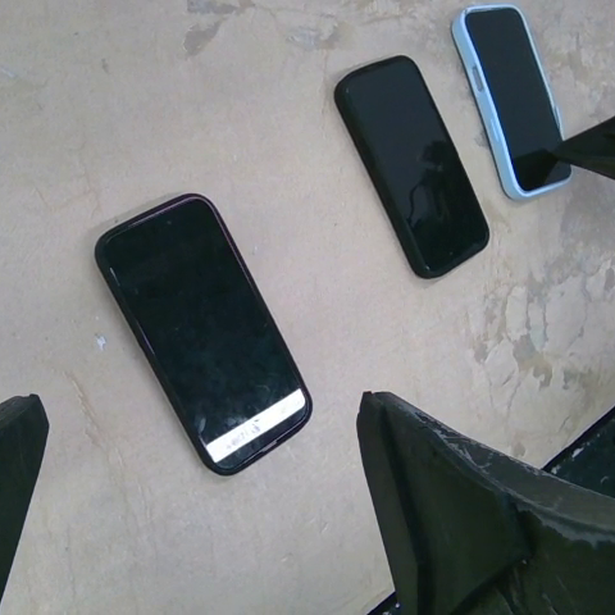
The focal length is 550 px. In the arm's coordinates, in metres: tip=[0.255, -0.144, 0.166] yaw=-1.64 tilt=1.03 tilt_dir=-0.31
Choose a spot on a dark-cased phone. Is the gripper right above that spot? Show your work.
Dark-cased phone: pixel (204, 331)
Going straight down, the gripper lands at: (104, 400)
Offset right in the image: about 0.052 m
Offset up in the image: about 0.039 m
Image right, in the arm's axes = (cos(yaw), sin(yaw)) = (cos(-1.64), sin(-1.64)) = (-0.069, -0.998)
Image up, in the arm's axes = (-sin(yaw), cos(yaw)) = (0.998, -0.069)
Move = offset right * image right + offset up * image up = 0.052 * (-0.069, -0.998) + 0.039 * (0.998, -0.069) = (0.035, -0.055) m
Target = tip + move = (0.255, -0.144) + (0.035, -0.055) = (0.290, -0.199) m
Distance to move = sqrt(0.035^2 + (-0.055)^2) = 0.065 m
Lined up (within 0.02 m)? 0.065 >= 0.02, so no
